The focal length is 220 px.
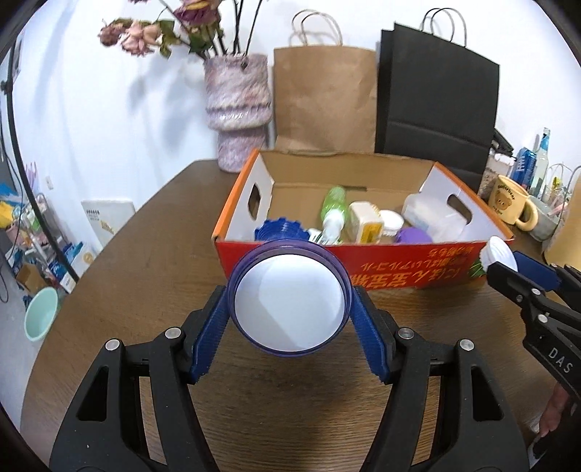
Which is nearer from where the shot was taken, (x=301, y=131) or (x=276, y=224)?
(x=276, y=224)

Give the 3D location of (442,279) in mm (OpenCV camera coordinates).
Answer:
(163, 53, 194)

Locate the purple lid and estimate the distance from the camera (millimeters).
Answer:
(288, 303), 112 millimeters

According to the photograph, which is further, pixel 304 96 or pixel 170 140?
pixel 170 140

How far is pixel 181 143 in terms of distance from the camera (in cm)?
51.7

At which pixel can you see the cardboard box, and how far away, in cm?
(362, 261), 17.1 cm

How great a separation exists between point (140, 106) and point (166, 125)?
0.114 meters

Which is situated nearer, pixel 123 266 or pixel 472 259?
pixel 472 259

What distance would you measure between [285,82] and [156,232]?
1.170ft

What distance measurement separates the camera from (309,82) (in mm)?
356

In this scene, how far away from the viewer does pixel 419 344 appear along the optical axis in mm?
62

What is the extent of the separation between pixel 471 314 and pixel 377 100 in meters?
0.391

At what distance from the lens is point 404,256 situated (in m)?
0.167

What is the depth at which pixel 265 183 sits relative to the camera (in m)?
0.329

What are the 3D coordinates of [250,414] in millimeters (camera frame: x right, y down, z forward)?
(-28, 131, 117)

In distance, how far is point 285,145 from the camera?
1.437ft

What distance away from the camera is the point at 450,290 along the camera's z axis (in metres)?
0.198

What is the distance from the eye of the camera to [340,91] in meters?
0.350

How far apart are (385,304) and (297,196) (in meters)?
0.214
